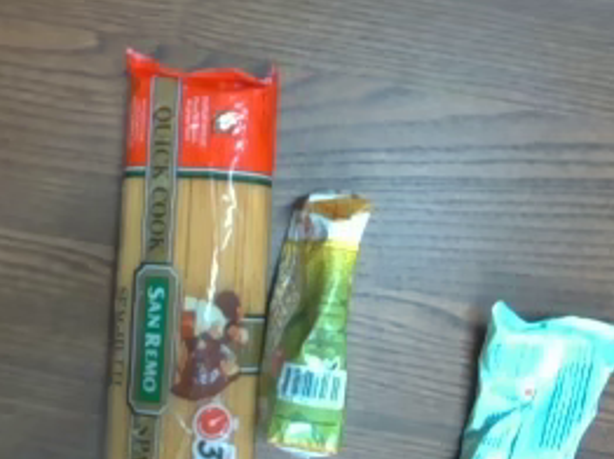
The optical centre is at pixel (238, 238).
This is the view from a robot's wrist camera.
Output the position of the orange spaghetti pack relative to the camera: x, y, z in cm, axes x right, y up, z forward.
(-2.1, 5.3, 41.0)

